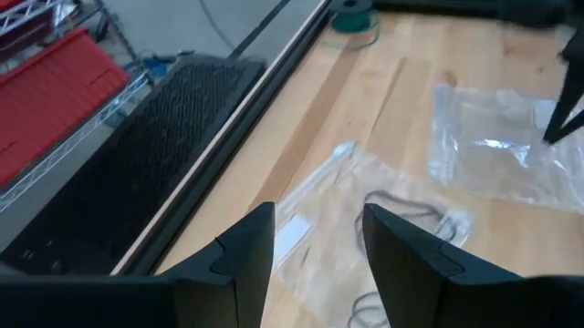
Input: How far back from the lens is the spot at pixel (556, 122)? Tell me briefly.
Output: About 25.5 cm from the camera.
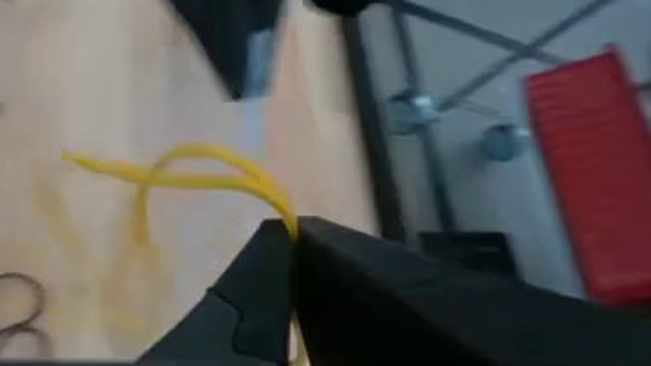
Input: How far back from the lens is the spot at pixel (391, 205)? Tell me briefly.
Output: About 51.8 cm from the camera.
